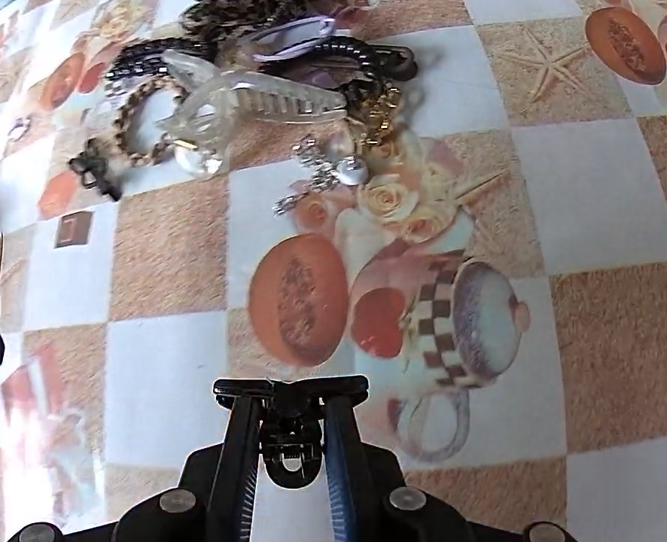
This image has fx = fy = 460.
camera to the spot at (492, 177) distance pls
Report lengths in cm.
17.9 centimeters.

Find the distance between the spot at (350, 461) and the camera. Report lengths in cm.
8.5 centimeters.

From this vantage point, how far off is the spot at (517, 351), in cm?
15.7 centimeters.

